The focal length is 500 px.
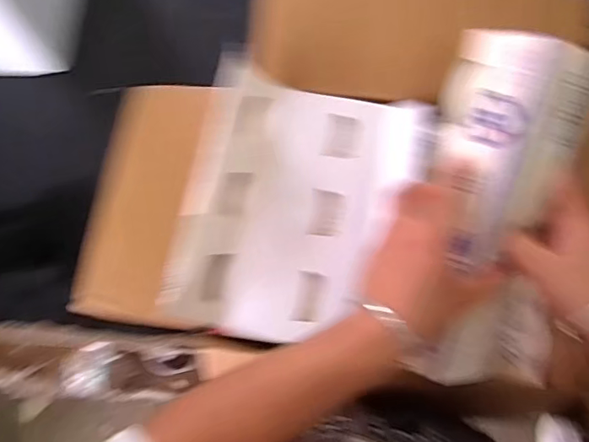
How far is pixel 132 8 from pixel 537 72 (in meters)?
0.656

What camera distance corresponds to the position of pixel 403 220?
37.3cm

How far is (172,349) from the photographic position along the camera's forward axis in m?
0.650

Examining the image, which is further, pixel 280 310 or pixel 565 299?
pixel 280 310

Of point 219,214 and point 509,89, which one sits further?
point 219,214

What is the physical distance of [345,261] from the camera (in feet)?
1.665

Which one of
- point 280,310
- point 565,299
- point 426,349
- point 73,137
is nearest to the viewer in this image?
point 565,299

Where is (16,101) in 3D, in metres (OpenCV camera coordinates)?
(-0.380, -0.163, 0.679)

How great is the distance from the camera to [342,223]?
1.703 ft

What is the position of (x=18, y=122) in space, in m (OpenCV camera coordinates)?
(-0.378, -0.135, 0.681)

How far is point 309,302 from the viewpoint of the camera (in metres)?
0.495

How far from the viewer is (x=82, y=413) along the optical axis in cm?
140.0

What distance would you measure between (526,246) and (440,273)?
0.067 meters

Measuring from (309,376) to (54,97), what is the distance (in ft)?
1.903

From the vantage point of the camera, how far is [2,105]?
0.673 metres

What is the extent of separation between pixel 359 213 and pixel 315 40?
0.724ft

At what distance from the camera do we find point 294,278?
50.1cm

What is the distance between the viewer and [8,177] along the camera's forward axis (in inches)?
26.82

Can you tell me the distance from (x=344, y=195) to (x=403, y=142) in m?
0.084

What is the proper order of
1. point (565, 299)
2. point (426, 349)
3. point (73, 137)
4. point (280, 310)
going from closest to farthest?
point (565, 299) < point (426, 349) < point (280, 310) < point (73, 137)

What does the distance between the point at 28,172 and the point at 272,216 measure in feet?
1.288

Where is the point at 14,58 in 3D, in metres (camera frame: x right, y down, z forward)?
(-0.384, -0.223, 0.682)

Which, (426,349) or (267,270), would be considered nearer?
(426,349)
